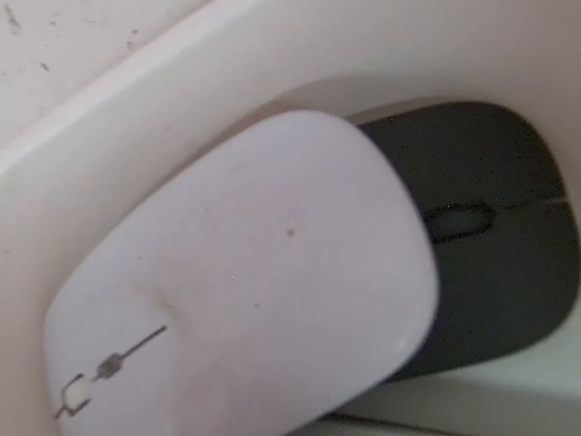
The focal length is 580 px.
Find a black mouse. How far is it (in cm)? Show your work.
Position in the image: (499, 248)
Opposite edges: (462, 102), (490, 359)
Size in pixels = √((490 - 462)² + (359 - 102)²) = 259 px
Actual size ≈ 5.4 cm
Depth = focal length · actual size / size in pixels = 580 · 5.4 / 259 = 12.1 cm
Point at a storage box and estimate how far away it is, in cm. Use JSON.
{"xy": [7, 176], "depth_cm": 13.5}
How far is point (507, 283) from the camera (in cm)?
12.4
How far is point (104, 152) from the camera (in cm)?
13.7
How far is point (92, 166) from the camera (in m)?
0.139
